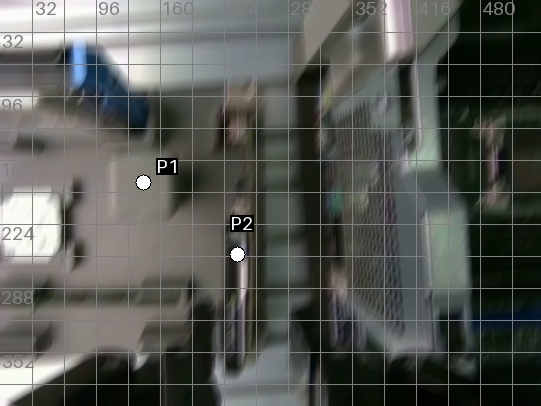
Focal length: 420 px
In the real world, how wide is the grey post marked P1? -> 29mm
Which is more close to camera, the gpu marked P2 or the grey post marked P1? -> The grey post
